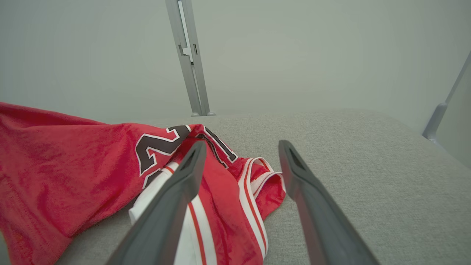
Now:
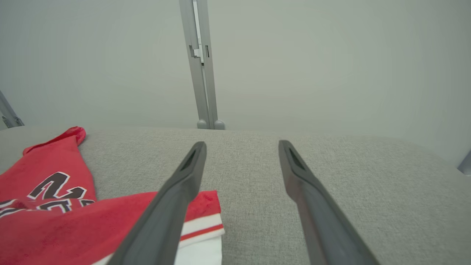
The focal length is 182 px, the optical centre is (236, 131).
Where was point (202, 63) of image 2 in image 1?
[192, 62]
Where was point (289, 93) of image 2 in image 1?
[271, 81]
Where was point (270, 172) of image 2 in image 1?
[260, 138]
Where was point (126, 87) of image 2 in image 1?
[120, 88]
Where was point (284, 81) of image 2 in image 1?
[266, 71]
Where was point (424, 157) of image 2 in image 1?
[378, 118]
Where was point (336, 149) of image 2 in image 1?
[310, 118]
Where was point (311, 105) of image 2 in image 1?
[291, 90]
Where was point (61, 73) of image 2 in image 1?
[54, 80]
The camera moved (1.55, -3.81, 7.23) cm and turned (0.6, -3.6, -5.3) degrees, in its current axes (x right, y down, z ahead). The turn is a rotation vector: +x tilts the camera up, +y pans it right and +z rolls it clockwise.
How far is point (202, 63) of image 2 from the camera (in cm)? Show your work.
Match in image 1: (192, 62)
Lens distortion: small
Corrected for the turn = (192, 62) rotated by (-0.6, 3.6, 5.3) degrees = (210, 62)
Shift in x = 210 − 202 = 8 px, too small to triangulate
Depth ≈ 59.8 cm
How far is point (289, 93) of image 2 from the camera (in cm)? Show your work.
Match in image 1: (271, 81)
Lens distortion: small
Corrected for the turn = (271, 81) rotated by (-0.6, 3.6, 5.3) degrees = (287, 86)
Shift in y = 86 − 93 = -7 px, too small to triangulate
Depth ≈ 59.9 cm
